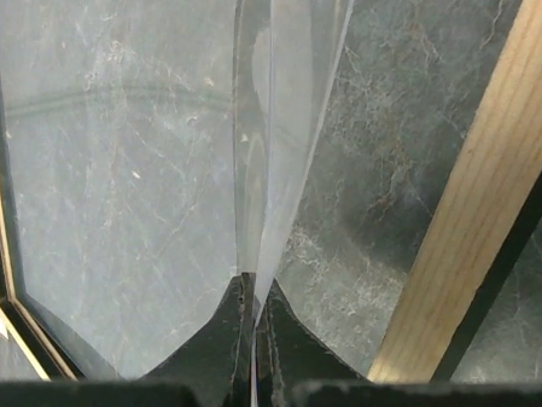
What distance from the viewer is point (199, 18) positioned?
174 millimetres

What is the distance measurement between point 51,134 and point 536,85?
0.849 feet

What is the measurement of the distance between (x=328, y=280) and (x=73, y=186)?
181mm

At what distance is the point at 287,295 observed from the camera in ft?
0.591

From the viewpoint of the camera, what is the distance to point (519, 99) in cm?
9.6

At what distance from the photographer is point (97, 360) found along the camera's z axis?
34.2 centimetres

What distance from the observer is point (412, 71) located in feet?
0.411

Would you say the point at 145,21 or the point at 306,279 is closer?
the point at 306,279

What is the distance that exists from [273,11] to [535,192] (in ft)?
0.279

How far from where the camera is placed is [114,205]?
10.12 inches

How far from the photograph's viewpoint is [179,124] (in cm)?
19.9

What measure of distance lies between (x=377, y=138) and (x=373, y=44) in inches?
0.92

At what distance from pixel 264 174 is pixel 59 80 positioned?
0.481 ft

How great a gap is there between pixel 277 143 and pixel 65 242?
0.208 metres

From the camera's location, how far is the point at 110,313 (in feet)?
0.984

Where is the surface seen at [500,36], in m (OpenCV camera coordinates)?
(0.047, -0.034, 0.109)

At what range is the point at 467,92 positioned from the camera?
4.61 inches

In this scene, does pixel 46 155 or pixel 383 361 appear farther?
pixel 46 155

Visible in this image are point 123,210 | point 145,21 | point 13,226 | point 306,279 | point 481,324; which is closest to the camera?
point 481,324

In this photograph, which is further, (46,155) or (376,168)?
(46,155)

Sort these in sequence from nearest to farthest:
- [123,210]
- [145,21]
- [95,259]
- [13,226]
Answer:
[145,21]
[123,210]
[95,259]
[13,226]

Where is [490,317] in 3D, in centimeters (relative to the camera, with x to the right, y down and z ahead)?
(5.4, 2.8, 12.7)

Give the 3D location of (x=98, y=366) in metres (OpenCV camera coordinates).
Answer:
(-0.116, 0.110, 0.343)
